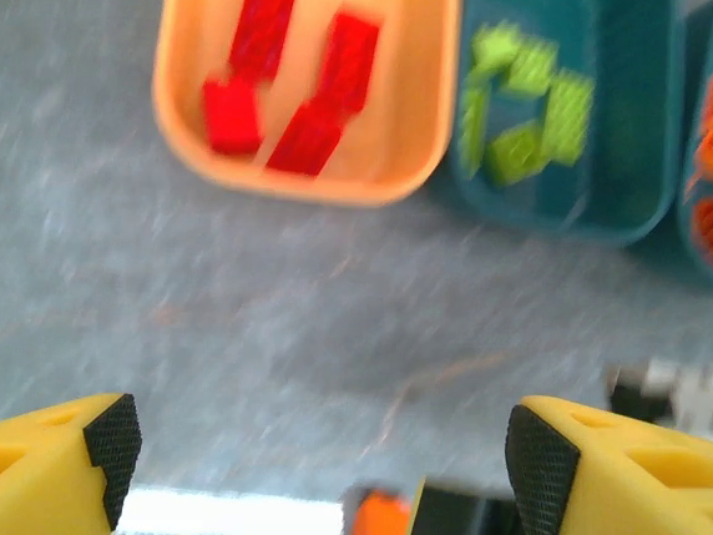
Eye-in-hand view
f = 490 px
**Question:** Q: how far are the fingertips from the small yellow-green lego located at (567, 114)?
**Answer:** Approx. 36.3 centimetres.

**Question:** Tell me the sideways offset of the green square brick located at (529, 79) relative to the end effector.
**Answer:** Right by 14.9 centimetres.

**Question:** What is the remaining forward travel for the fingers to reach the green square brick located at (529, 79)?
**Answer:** Approx. 30.3 centimetres.

